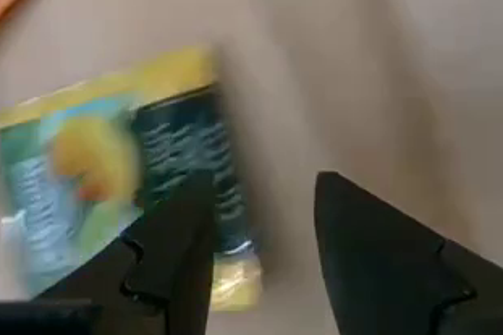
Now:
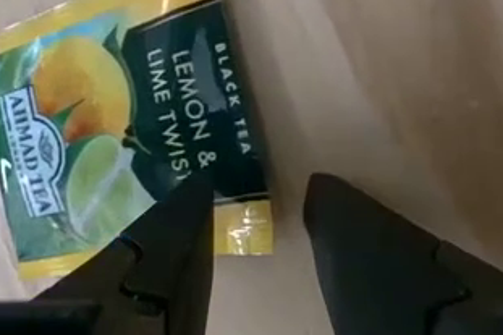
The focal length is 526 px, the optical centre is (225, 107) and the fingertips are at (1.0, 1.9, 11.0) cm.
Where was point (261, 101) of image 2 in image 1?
[249, 172]
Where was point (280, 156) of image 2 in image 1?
[266, 221]
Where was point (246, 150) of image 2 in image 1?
[237, 214]
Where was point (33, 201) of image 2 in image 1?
[45, 255]
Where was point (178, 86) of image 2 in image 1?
[178, 158]
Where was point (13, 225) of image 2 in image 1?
[25, 277]
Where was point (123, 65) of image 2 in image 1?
[130, 139]
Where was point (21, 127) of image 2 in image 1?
[36, 189]
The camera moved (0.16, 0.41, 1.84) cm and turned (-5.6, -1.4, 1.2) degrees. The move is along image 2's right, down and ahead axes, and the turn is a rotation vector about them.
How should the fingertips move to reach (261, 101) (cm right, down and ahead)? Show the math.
Match in image 1: (249, 172)
Lens distortion: small
Without the rotation = (249, 172) rotated by (5.6, 1.4, -1.2) degrees = (262, 120)
Shift in y = 120 - 101 = 19 px
Pixels from centre = 120 - 107 = 13 px
Depth = (focal length · move down - pixels from centre · move ahead) / shift = (526 · 0.41 - 13 · 1.84) / 19 = (215.66 - 23.92) / 19 = 191.74 / 19 = 10.1 cm
Right of the camera = (x - centre x) · depth / focal length = (261 - 225) · 10.1 / 526 = 0.7 cm
Down from the camera = (y - centre y) · depth / focal length = (101 - 107) · 10.1 / 526 = -0.1 cm
From the fingertips = (right, down, depth) - fingertips = (0.7, -0.1, 10.1) - (1.0, 1.9, 11.0) = (-0.3, -2.0, -0.9) cm
If I closed now, would that point be between the fingertips? no
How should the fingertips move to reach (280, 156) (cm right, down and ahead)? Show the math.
Match in image 1: (266, 221)
Lens distortion: small
Without the rotation = (266, 221) rotated by (5.6, 1.4, -1.2) degrees = (280, 167)
Shift in y = 167 - 156 = 11 px
Pixels from centre = 167 - 107 = 60 px
Depth = (focal length · move down - pixels from centre · move ahead) / shift = (526 · 0.41 - 60 · 1.84) / 11 = (215.66 - 110.4) / 11 = 105.26 / 11 = 9.6 cm
Right of the camera = (x - centre x) · depth / focal length = (280 - 225) · 9.6 / 526 = 1.0 cm
Down from the camera = (y - centre y) · depth / focal length = (156 - 107) · 9.6 / 526 = 0.9 cm
From the fingertips = (right, down, depth) - fingertips = (1.0, 0.9, 9.6) - (1.0, 1.9, 11.0) = (0.0, -1.0, -1.4) cm
If I closed now, would that point be between the fingertips? maybe
